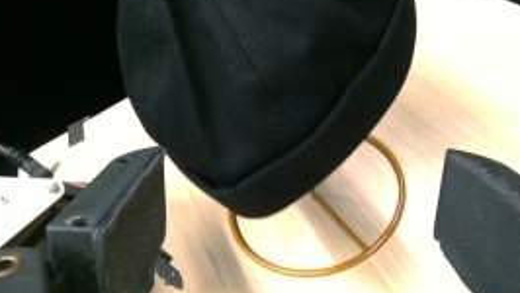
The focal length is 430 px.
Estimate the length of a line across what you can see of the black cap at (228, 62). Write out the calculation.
Real size ≈ 14.7 cm
Edge pixels: (122, 62), (409, 62)
Apparent size = 409 − 122 = 287 px
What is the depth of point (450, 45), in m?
0.452
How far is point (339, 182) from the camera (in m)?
0.381
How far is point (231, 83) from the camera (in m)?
0.191
